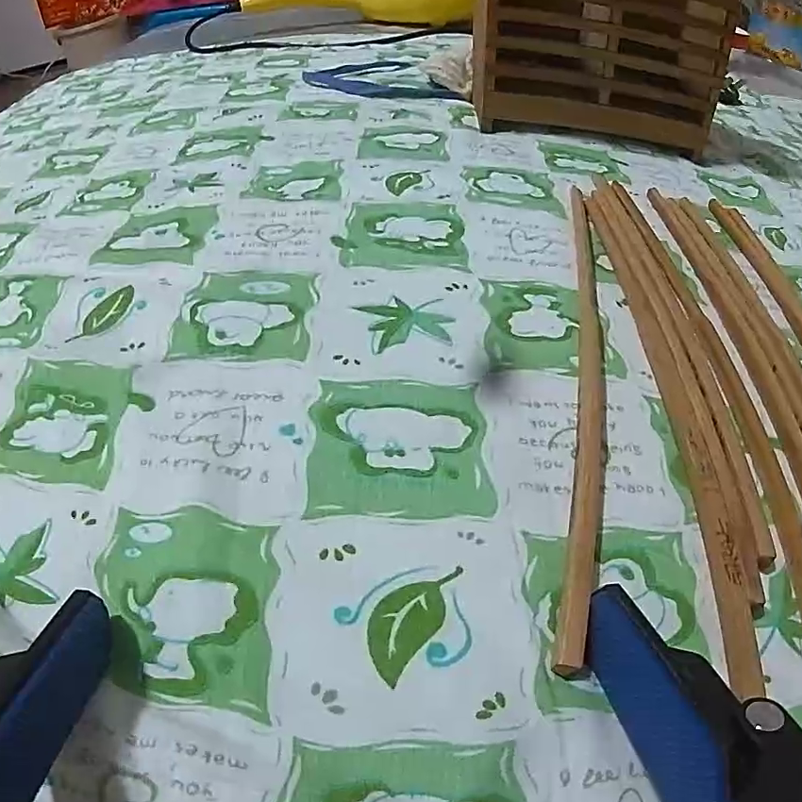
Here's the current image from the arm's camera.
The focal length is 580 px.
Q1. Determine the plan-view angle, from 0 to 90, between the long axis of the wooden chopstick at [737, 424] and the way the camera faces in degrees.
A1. 16 deg

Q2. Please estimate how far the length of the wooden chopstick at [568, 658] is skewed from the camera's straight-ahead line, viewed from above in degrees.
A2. 8 deg

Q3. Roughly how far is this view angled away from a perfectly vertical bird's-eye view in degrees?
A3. 43 deg

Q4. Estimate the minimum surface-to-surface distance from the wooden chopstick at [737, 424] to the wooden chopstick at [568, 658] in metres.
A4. 0.011 m

